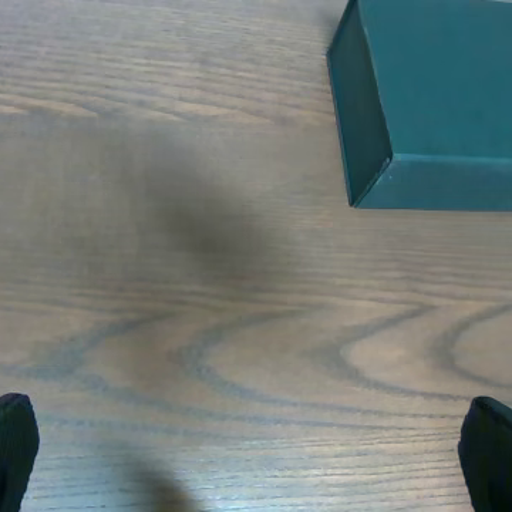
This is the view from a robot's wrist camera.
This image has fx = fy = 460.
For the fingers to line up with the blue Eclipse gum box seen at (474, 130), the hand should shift 7.0 inches right.
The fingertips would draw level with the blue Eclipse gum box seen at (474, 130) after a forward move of 11.6 inches.
